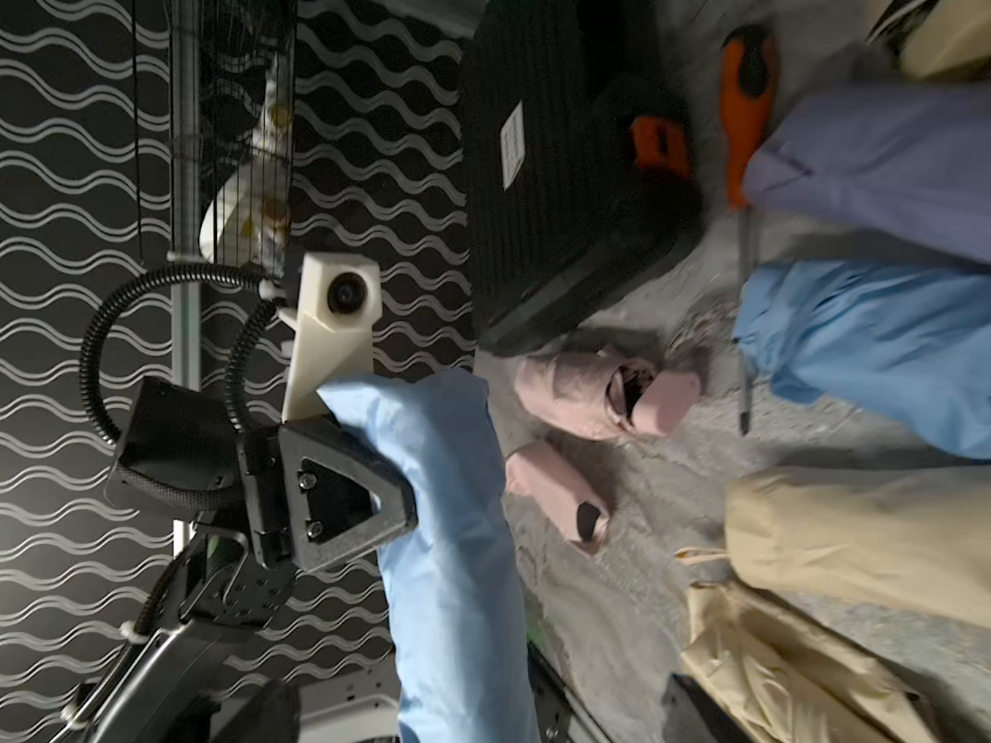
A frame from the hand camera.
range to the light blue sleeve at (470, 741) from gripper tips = 4.6 inches.
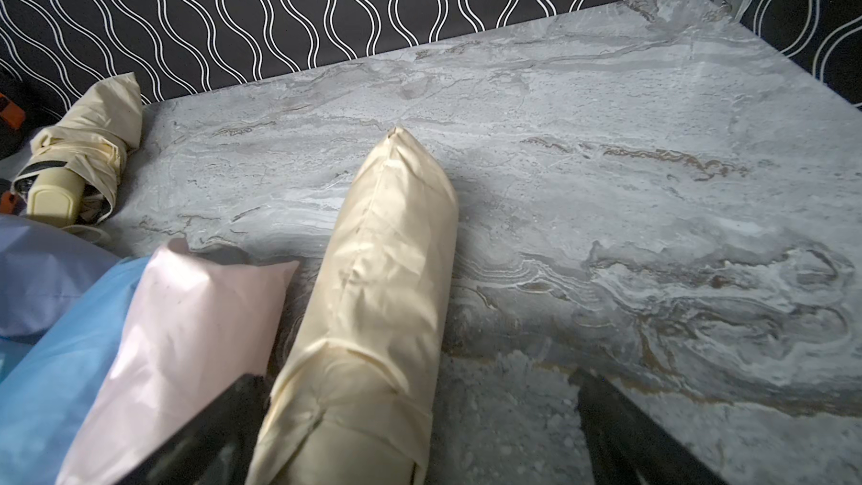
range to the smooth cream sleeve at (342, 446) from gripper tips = 1.1 inches.
